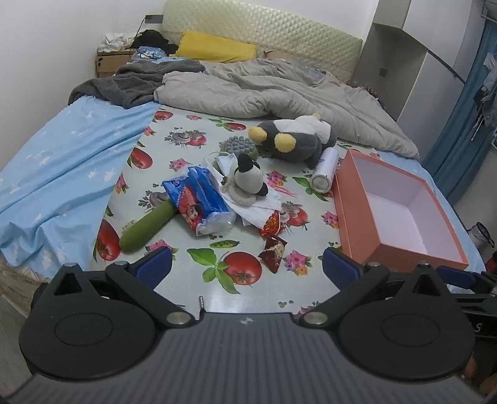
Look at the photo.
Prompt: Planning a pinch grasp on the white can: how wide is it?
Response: I'd say 5.7 cm.

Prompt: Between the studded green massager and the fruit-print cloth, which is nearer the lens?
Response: the fruit-print cloth

